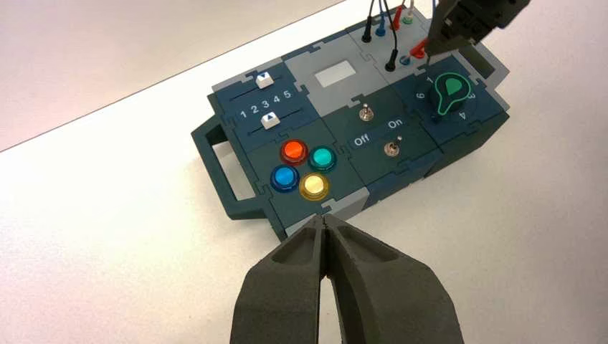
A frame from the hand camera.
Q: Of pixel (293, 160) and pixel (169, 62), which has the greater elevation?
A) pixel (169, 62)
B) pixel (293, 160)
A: B
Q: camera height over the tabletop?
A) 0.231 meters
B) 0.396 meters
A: B
